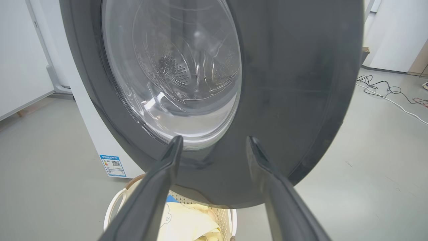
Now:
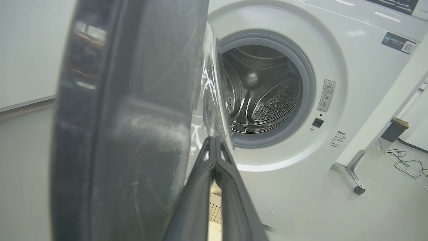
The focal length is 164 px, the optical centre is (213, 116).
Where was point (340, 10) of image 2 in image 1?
out of view
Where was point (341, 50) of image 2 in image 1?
out of view
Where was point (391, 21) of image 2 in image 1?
out of view
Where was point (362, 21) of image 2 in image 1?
out of view
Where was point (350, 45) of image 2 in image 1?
out of view
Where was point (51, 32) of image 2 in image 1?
out of view
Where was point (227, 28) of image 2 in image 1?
out of view
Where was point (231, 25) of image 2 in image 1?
out of view
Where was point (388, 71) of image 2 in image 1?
out of view
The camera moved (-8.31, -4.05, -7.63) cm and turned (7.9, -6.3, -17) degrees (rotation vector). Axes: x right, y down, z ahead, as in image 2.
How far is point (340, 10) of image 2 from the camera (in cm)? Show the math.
Match in image 1: out of view, so can't triangulate
Depth by eye: about 32.3 cm
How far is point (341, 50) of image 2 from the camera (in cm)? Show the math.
Match in image 1: out of view, so can't triangulate
Depth by eye: about 35.0 cm
